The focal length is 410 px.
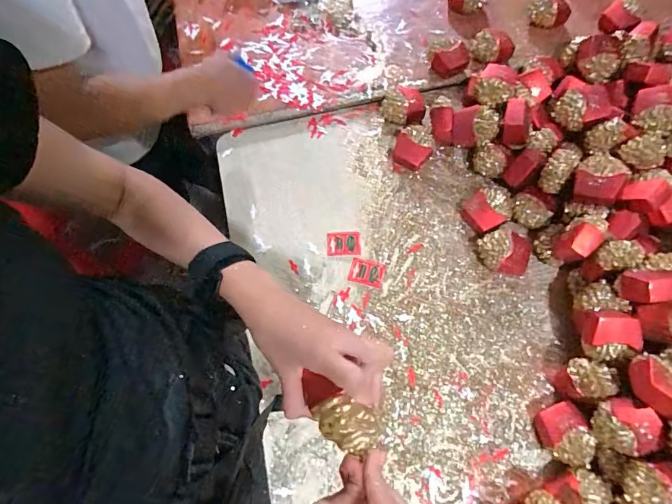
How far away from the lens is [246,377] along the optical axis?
1.429 feet

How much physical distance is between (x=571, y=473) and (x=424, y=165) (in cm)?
54.1

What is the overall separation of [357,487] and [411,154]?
2.015 feet

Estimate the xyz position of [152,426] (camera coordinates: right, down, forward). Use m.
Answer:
(-0.144, 0.137, 0.322)

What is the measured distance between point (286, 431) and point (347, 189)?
1.425 ft

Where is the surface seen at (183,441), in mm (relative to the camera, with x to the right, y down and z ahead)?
(-126, 157, 338)

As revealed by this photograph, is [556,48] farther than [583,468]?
Yes

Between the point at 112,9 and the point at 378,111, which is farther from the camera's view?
the point at 378,111

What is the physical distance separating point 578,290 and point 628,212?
0.149 metres

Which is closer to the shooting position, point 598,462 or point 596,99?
point 598,462

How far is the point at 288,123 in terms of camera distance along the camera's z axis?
2.750 ft

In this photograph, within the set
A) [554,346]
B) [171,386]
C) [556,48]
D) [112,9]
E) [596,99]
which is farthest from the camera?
[556,48]

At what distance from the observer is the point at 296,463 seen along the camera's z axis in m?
0.617

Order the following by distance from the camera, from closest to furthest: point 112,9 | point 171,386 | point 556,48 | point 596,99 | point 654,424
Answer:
point 171,386 → point 654,424 → point 112,9 → point 596,99 → point 556,48

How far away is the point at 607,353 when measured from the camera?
58.5cm

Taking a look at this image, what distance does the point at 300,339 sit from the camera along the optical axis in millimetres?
332

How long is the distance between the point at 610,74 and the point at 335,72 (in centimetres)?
53.7

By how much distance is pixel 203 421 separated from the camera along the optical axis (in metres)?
0.362

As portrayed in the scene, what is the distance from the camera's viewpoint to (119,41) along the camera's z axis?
618 mm

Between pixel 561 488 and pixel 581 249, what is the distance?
33.7 cm

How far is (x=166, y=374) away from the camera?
0.343 meters

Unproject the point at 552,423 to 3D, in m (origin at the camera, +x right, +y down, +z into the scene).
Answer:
(0.313, 0.248, 0.592)

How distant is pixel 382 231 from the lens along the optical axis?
2.452 feet
